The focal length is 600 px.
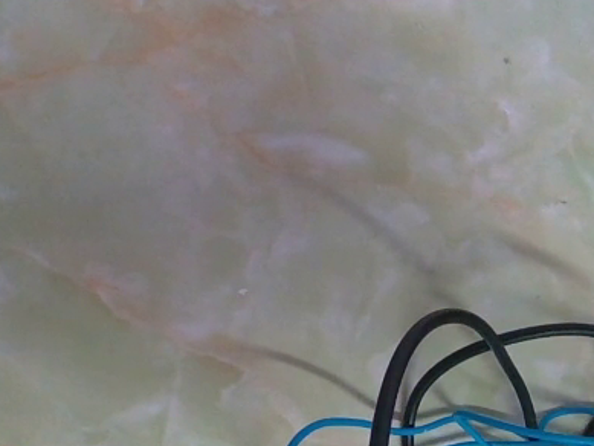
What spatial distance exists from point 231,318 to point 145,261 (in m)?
0.03

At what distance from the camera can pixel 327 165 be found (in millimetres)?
162

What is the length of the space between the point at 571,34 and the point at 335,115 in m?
0.09

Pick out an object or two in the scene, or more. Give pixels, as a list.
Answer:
- black cable (390,393)

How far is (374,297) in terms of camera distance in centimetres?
16.3

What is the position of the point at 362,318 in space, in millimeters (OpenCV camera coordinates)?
(18, 26, 161)

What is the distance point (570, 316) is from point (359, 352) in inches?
2.84

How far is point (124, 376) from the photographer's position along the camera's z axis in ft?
0.47

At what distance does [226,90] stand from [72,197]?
0.05m

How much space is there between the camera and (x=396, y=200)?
16.7cm

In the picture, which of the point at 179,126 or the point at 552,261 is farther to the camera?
the point at 552,261

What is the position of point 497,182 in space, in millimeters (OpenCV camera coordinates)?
(60, -12, 178)

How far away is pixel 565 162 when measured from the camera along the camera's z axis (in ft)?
0.61

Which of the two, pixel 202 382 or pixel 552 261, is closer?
pixel 202 382

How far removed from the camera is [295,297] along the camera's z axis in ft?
0.51

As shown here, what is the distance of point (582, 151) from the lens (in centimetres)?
18.9

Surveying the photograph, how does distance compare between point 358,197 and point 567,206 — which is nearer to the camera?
point 358,197

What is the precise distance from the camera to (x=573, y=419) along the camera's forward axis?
17.9 cm
